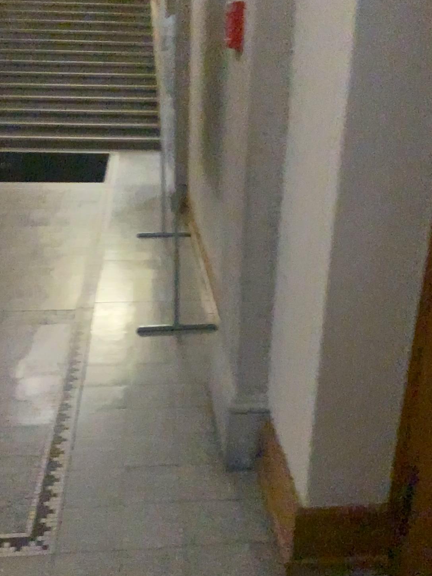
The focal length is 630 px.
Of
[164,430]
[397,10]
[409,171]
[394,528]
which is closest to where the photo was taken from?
[397,10]

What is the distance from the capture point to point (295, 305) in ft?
6.06

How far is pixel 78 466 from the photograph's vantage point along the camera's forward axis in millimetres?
2273

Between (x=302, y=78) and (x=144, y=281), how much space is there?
2499 mm

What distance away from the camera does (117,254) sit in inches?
179

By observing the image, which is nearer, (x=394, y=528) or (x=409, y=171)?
(x=409, y=171)

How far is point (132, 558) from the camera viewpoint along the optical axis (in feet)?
6.11

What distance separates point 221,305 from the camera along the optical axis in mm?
2229

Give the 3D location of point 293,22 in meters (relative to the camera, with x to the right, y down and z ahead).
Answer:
(0.21, -0.73, 1.75)

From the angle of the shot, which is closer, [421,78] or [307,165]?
[421,78]

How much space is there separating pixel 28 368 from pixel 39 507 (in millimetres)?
1011

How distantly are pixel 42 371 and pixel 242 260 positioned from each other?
1.33 meters

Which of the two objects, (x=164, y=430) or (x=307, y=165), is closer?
(x=307, y=165)

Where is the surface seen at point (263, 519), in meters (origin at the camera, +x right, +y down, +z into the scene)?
(0.15, 0.75, 2.03)

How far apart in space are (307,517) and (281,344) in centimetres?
54

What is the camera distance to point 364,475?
1784mm

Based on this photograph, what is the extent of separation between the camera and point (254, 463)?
2263 mm

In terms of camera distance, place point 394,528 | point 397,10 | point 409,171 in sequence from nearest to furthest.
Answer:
point 397,10, point 409,171, point 394,528

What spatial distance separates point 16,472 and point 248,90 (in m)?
1.53

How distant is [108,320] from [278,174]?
180cm

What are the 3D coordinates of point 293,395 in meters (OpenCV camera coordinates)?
(0.23, 0.32, 1.89)

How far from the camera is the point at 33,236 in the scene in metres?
4.92

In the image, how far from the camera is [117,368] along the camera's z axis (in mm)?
2976
